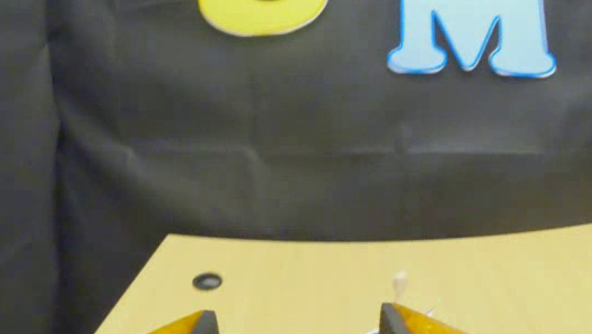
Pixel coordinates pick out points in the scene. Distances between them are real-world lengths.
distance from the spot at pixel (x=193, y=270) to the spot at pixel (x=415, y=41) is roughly 69.6 centimeters
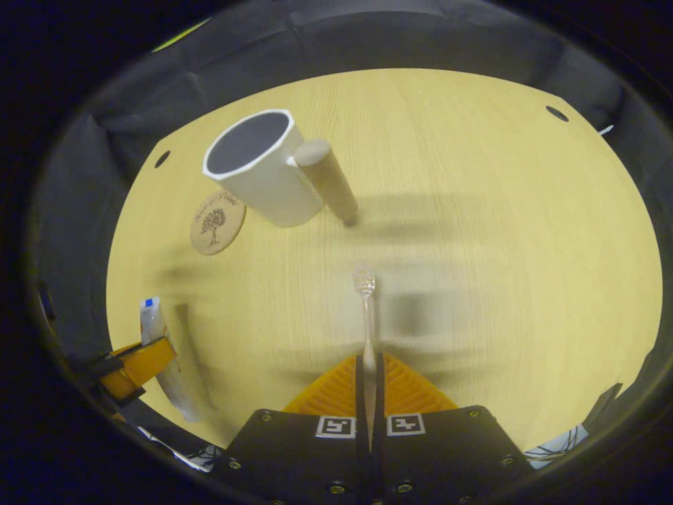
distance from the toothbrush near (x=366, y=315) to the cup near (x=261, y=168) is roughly 14.8 centimeters
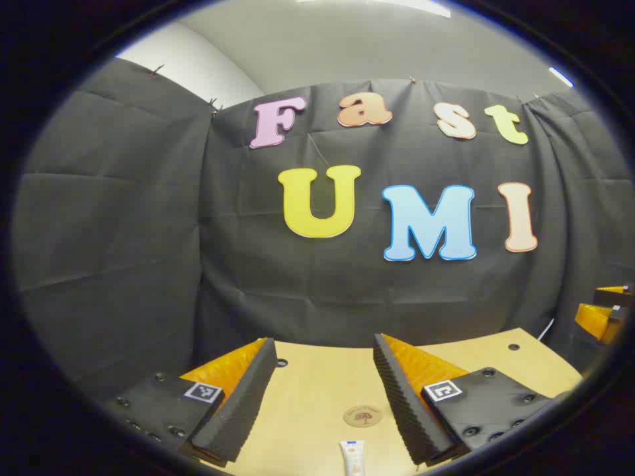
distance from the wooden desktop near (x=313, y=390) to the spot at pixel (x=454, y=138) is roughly 120.5 centimeters
